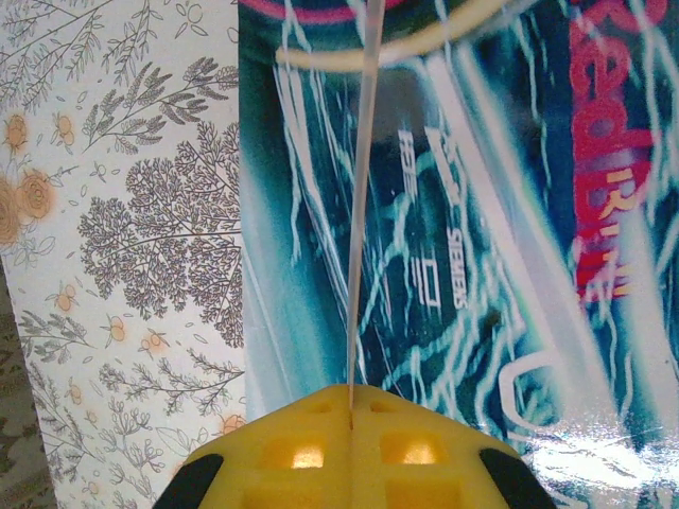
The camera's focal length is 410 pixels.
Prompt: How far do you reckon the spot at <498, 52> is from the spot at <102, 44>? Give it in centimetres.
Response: 19.2

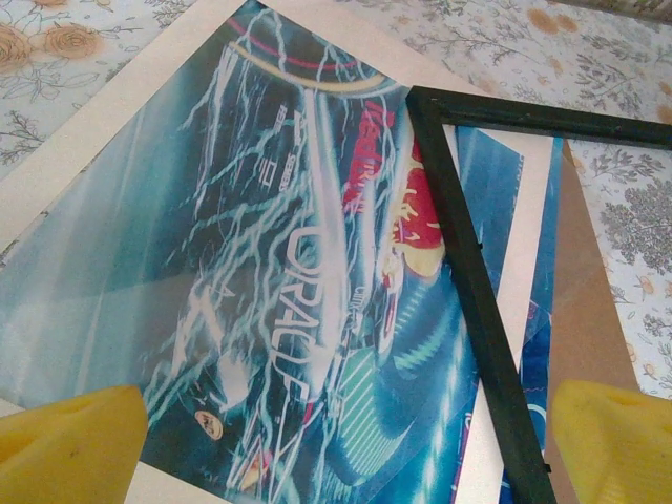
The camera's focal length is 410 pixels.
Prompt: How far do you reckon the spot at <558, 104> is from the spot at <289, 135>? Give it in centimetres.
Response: 28.3

